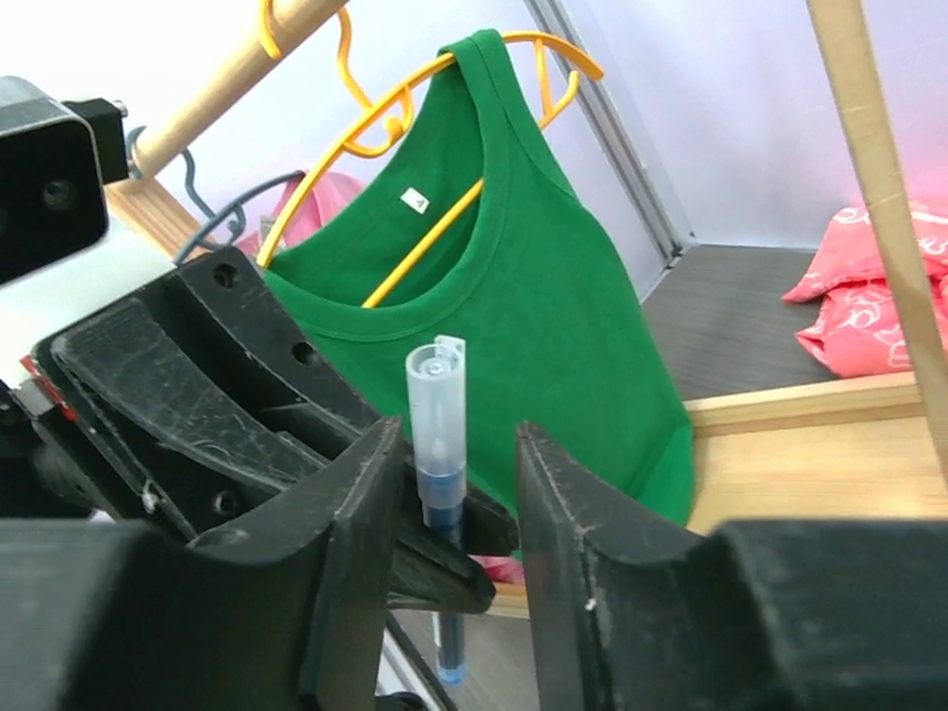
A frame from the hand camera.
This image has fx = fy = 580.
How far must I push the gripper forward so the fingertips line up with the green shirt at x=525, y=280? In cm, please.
About 25.5 cm along the axis.

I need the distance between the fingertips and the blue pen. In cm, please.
Looks like 3.6 cm.

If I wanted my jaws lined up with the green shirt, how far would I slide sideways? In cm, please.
Approximately 4.8 cm right.

